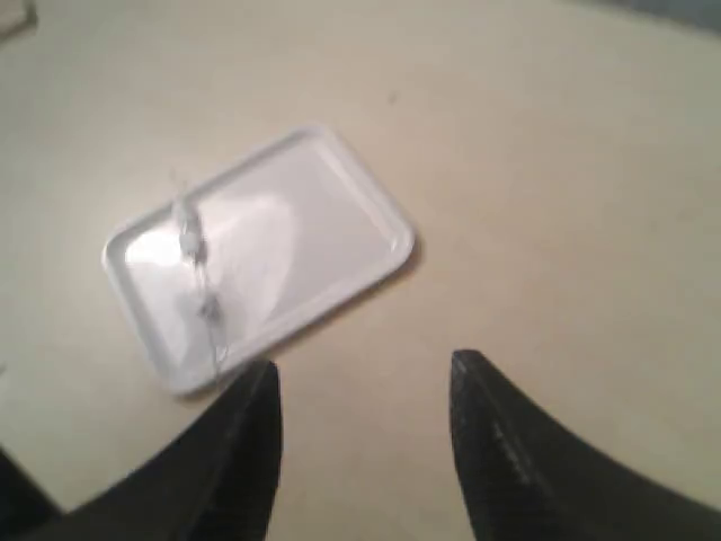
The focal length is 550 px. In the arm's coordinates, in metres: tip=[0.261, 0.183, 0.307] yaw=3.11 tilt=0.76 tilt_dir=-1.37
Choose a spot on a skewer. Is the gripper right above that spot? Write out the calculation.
Skewer: pixel (215, 344)
Where the gripper would land: (444, 449)
Gap right in the picture ≈ -0.192 m
Gap up in the picture ≈ 0.086 m
Picture right, in the arm's axes = (cos(yaw), sin(yaw)) = (cos(3.11), sin(3.11)) = (-1.000, 0.032)
Picture up, in the arm's axes = (-sin(yaw), cos(yaw)) = (-0.032, -1.000)
Move = gap right × picture right + gap up × picture up = -0.192 × (-1.000, 0.032) + 0.086 × (-0.032, -1.000) = (0.189, -0.092) m
New position = tip + move = (0.261, 0.183) + (0.189, -0.092) = (0.450, 0.091) m
Distance to move = √(0.189² + (-0.092)²) = 0.210 m
Lined up (within 0.02 m)? 0.210 ≥ 0.02, so no
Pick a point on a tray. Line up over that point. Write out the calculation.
Tray: pixel (338, 224)
Where the gripper would land: (444, 449)
Gap right in the picture ≈ -0.086 m
Gap up in the picture ≈ 0.192 m
Picture right, in the arm's axes = (cos(yaw), sin(yaw)) = (cos(3.11), sin(3.11)) = (-1.000, 0.032)
Picture up, in the arm's axes = (-sin(yaw), cos(yaw)) = (-0.032, -1.000)
Move = gap right × picture right + gap up × picture up = -0.086 × (-1.000, 0.032) + 0.192 × (-0.032, -1.000) = (0.080, -0.195) m
New position = tip + move = (0.261, 0.183) + (0.080, -0.195) = (0.341, -0.012) m
Distance to move = √(0.080² + (-0.195)²) = 0.211 m
Lined up to begin with (within 0.02 m)? 0.211 ≥ 0.02, so no
